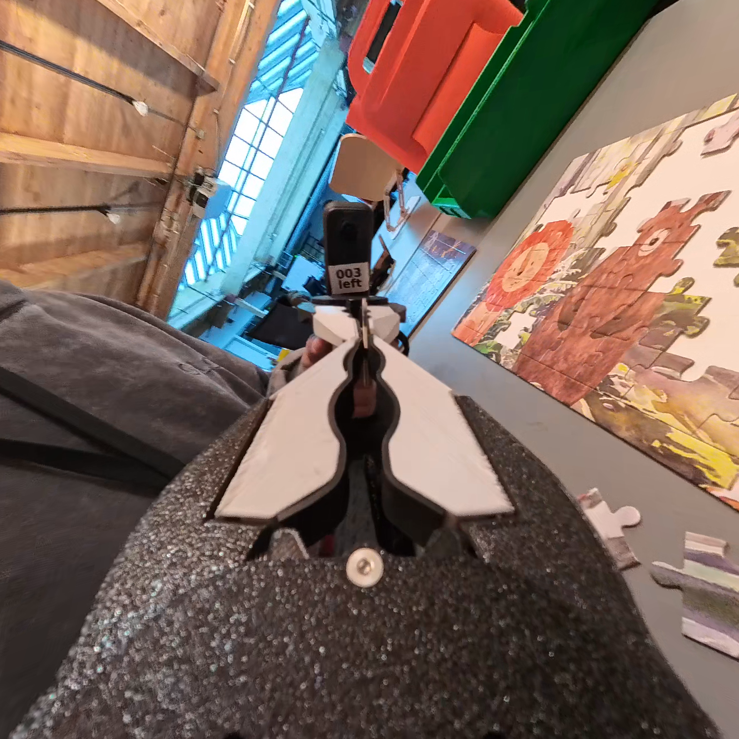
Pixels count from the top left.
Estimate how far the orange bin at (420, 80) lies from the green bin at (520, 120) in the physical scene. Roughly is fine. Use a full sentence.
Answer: The 3D distance between the green bin at (520, 120) and the orange bin at (420, 80) comes to 33 centimetres.
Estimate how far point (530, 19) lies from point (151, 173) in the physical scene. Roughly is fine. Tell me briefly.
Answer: The 3D distance between point (151, 173) and point (530, 19) comes to 481 centimetres.
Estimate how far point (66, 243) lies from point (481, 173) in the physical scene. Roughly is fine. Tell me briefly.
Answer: The 3D distance between point (481, 173) and point (66, 243) comes to 489 centimetres.
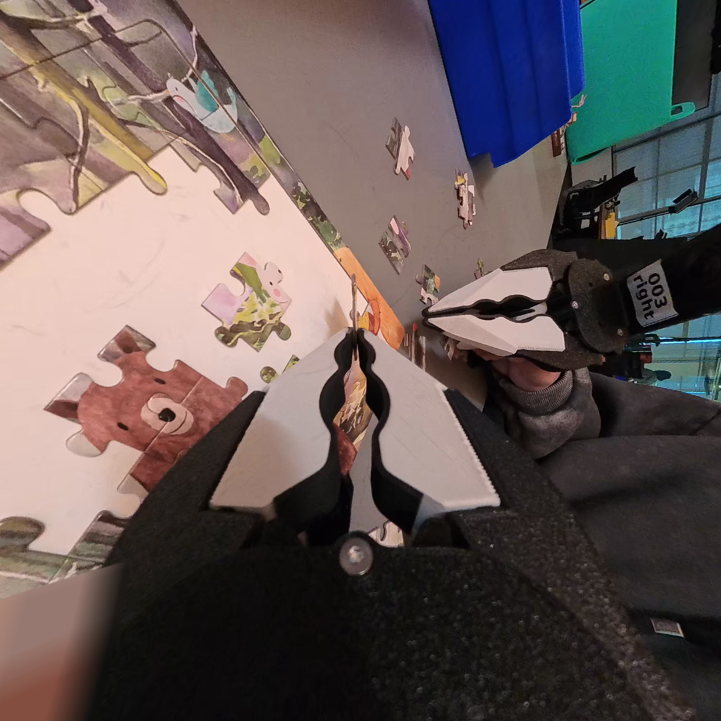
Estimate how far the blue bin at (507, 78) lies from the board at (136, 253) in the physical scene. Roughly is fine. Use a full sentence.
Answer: The 3D distance between the board at (136, 253) and the blue bin at (507, 78) comes to 37 centimetres.
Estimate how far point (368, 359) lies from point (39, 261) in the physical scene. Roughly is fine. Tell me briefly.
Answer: The 3D distance between point (39, 261) and point (368, 359) comes to 11 centimetres.
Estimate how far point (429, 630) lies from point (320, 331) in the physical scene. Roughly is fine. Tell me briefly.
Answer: The 3D distance between point (320, 331) and point (429, 630) comes to 15 centimetres.
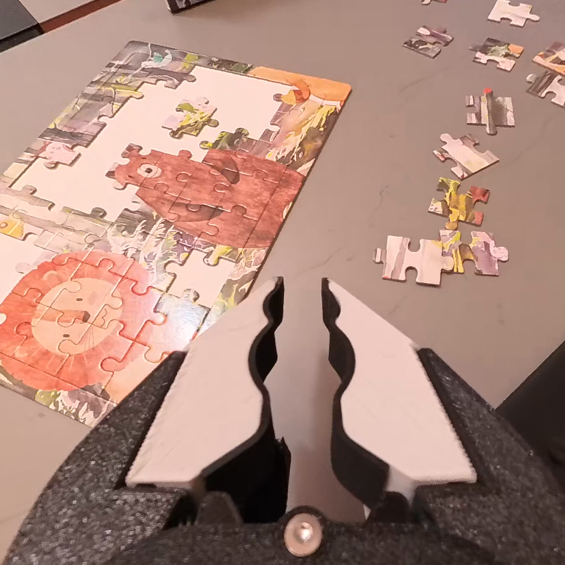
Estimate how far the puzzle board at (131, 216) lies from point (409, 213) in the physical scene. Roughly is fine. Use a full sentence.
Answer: The 3D distance between point (409, 213) and the puzzle board at (131, 216) comes to 19 centimetres.
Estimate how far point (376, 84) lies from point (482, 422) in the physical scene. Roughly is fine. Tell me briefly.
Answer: The 3D distance between point (482, 422) and point (376, 84) comes to 29 centimetres.
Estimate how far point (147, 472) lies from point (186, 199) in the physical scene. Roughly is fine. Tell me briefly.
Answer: The 3D distance between point (186, 199) and point (147, 472) comes to 21 centimetres.
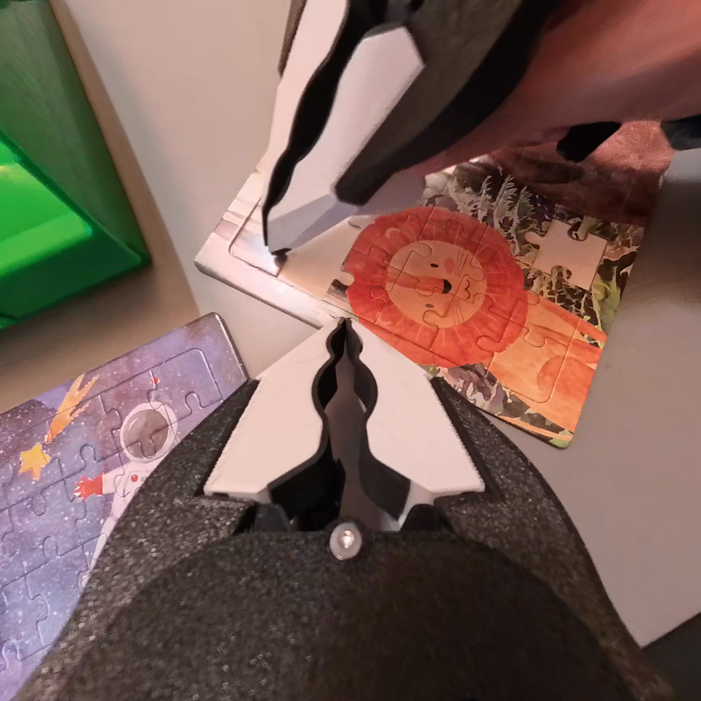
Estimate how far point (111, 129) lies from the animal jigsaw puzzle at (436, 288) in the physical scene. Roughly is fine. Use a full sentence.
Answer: The 3D distance between the animal jigsaw puzzle at (436, 288) and point (111, 129) comes to 23 centimetres.
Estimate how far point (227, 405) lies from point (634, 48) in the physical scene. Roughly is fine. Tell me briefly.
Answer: The 3D distance between point (634, 48) and point (227, 405) comes to 14 centimetres.
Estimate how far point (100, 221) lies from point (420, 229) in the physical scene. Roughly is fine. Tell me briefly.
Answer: The 3D distance between point (420, 229) and point (100, 221) comes to 15 centimetres.
